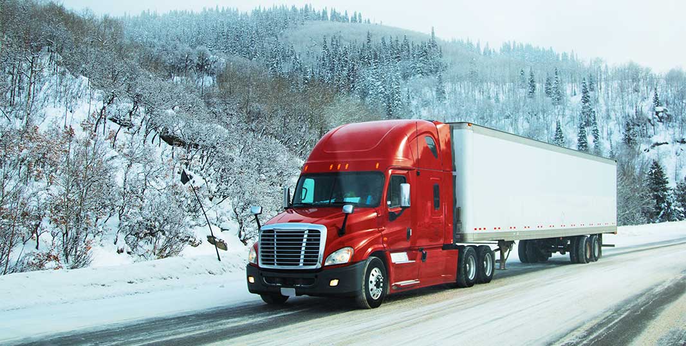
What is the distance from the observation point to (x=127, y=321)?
385 inches

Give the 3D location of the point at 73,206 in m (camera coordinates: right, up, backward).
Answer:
(-11.06, -1.37, -24.80)

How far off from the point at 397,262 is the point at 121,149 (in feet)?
88.1

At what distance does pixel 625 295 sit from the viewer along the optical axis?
12.8 metres

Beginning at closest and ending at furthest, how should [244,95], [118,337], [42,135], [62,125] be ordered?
[118,337], [42,135], [62,125], [244,95]

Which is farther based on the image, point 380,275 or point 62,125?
point 62,125

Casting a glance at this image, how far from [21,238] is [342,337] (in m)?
21.8

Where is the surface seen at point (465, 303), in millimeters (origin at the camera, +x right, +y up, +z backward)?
(2334, -2487, -11492)

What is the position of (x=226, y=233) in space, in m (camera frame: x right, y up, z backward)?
(-7.37, -3.84, -38.31)

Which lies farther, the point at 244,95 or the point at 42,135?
the point at 244,95

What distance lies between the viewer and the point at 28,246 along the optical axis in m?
26.3

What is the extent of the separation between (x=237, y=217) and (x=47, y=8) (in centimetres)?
4135

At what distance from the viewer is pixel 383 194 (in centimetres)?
1138

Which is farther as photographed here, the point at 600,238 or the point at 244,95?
the point at 244,95

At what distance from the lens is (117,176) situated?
33188 millimetres

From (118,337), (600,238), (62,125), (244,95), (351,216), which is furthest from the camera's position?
(244,95)

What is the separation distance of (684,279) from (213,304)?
486 inches

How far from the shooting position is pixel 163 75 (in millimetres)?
67375

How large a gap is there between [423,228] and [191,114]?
39.6 metres

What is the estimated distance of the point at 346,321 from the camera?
9539 mm

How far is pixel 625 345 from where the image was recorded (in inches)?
304

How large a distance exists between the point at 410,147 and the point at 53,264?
1669 cm

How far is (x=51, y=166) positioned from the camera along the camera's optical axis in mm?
27422
